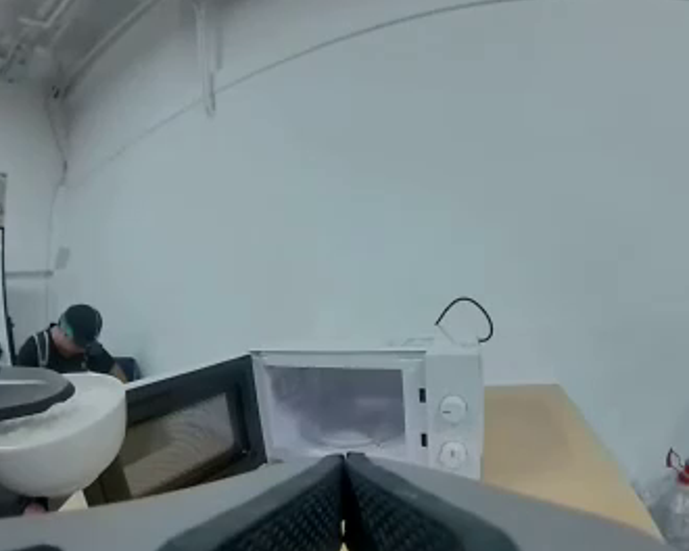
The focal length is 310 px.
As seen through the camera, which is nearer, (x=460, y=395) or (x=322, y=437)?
(x=460, y=395)

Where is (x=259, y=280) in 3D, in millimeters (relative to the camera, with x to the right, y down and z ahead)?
(-338, 19, 1234)

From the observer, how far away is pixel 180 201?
141.9 cm

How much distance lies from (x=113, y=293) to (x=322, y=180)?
4.822 feet

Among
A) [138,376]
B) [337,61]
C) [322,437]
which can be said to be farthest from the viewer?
[138,376]

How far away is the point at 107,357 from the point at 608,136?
2.37 meters

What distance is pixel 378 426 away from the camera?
1.938ft

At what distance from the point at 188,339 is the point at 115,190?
1.08 metres

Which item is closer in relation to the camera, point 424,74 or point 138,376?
point 424,74

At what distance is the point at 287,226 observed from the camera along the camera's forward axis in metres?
1.19

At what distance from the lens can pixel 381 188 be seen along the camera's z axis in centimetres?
105.2

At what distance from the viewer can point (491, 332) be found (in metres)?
0.90

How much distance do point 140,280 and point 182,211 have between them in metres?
0.48

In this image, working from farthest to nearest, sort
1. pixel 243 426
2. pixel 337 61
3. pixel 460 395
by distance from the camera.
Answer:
pixel 337 61 > pixel 243 426 > pixel 460 395

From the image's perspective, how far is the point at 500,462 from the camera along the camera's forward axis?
48.2cm

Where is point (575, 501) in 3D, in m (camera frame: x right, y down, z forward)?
(0.340, 0.328, 0.332)

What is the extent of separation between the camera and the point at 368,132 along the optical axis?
3.509ft

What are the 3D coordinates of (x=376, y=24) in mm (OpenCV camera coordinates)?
(122, -987, 1058)

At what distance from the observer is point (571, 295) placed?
818 mm

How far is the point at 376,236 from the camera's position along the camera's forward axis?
1.05m

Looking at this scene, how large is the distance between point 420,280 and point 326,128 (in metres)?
0.66

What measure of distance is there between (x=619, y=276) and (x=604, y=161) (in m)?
0.35

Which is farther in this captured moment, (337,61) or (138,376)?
(138,376)
